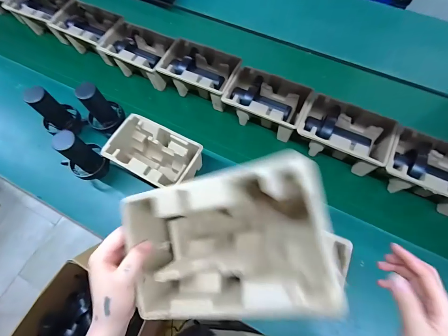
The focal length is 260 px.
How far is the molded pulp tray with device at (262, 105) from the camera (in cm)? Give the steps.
Opposite edges: (224, 89), (298, 118)
Real size ~ 23.0 cm
Size in the image = sqrt((298 - 224)**2 + (118 - 89)**2) = 79 px
Depth = focal length * real size / size in the image = 260 * 23.0 / 79 = 75.7 cm
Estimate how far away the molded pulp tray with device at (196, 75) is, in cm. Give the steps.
Opposite edges: (161, 58), (226, 83)
Real size ~ 21.6 cm
Size in the image = sqrt((226 - 161)**2 + (83 - 58)**2) = 70 px
Depth = focal length * real size / size in the image = 260 * 21.6 / 70 = 80.2 cm
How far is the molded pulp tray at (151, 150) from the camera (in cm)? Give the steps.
Opposite edges: (113, 133), (195, 174)
Real size ~ 24.4 cm
Size in the image = sqrt((195 - 113)**2 + (174 - 133)**2) = 92 px
Depth = focal length * real size / size in the image = 260 * 24.4 / 92 = 69.0 cm
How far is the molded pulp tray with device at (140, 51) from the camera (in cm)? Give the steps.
Opposite edges: (98, 52), (165, 82)
Real size ~ 24.1 cm
Size in the image = sqrt((165 - 98)**2 + (82 - 52)**2) = 73 px
Depth = focal length * real size / size in the image = 260 * 24.1 / 73 = 85.8 cm
